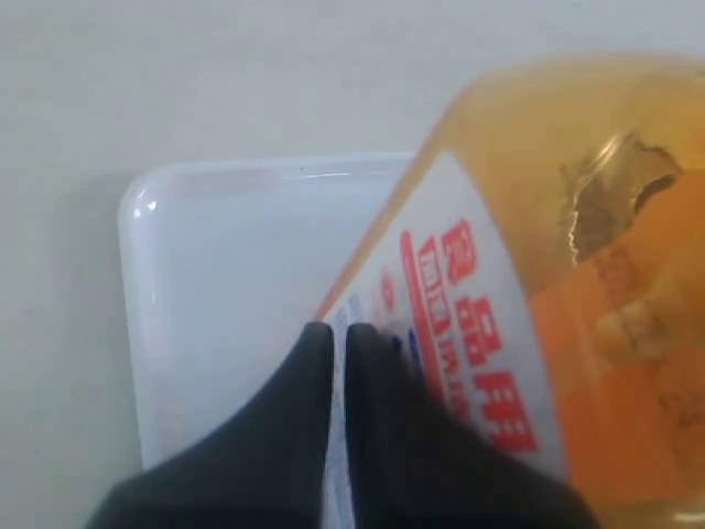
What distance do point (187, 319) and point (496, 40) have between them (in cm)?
33.1

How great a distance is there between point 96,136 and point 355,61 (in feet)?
0.586

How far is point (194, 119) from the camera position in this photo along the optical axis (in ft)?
1.035

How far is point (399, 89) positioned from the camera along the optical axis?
377 mm

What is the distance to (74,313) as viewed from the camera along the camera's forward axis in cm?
24.3

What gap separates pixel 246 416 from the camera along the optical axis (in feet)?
0.254

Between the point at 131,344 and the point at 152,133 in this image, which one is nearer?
the point at 131,344

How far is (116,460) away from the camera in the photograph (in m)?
0.218

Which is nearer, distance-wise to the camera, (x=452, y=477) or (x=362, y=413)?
(x=452, y=477)

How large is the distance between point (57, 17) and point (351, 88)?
0.598ft

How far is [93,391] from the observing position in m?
0.229

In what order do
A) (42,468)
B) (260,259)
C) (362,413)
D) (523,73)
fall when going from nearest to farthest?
(362,413) < (42,468) < (260,259) < (523,73)

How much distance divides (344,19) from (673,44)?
1.060ft

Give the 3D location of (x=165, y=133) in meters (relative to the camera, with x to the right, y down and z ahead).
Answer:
(-0.103, -0.059, 0.305)

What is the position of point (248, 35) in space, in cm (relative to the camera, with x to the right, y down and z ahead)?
(-6.8, -13.6, 36.4)

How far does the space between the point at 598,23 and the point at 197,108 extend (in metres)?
0.377

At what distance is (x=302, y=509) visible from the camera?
0.051 m

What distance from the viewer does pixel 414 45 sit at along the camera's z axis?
0.407 meters

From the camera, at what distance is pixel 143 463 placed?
0.720ft

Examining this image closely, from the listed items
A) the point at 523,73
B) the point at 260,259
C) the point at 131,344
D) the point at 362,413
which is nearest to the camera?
the point at 362,413

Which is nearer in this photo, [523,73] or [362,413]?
[362,413]

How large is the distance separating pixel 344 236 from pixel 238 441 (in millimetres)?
235

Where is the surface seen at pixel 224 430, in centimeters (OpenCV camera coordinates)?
(-1.7, 2.5, 7.3)
